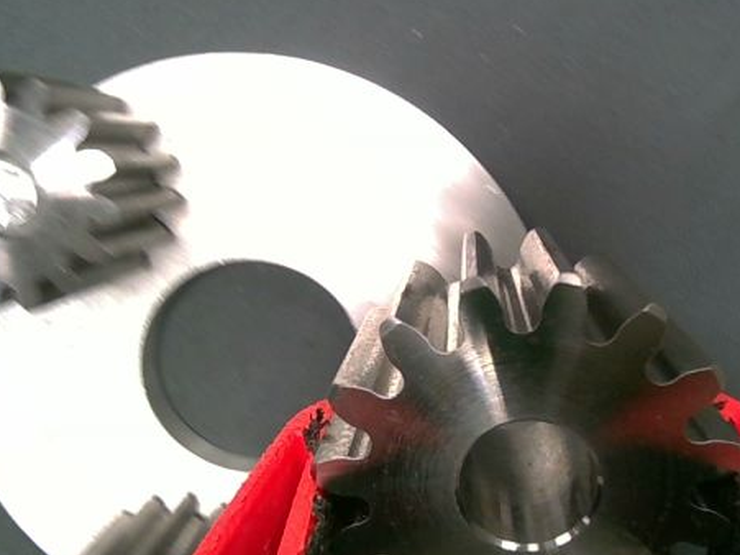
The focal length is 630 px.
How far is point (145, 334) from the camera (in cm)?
14.0
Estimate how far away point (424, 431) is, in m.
0.07
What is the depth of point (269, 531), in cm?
7.1
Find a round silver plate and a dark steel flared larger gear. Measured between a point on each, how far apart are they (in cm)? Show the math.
Round silver plate: pixel (317, 174), depth ≈ 13.6 cm
Dark steel flared larger gear: pixel (525, 470), depth ≈ 7.7 cm
Offset in the image plane ≈ 5.8 cm
Depth offset = 13.6 − 7.7 = 5.9 cm
Distance = √(offset in the image plane² + depth offset²) = √(5.8² + 5.9²) = 8.3 cm
